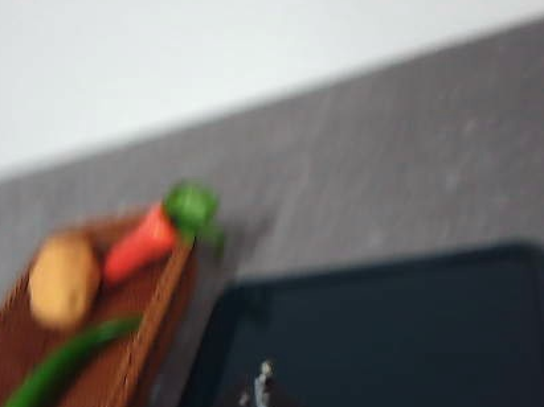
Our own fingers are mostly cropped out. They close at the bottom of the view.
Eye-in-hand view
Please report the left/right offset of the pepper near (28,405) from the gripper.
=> left: 7.2 inches
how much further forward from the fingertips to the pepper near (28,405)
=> 11.8 inches
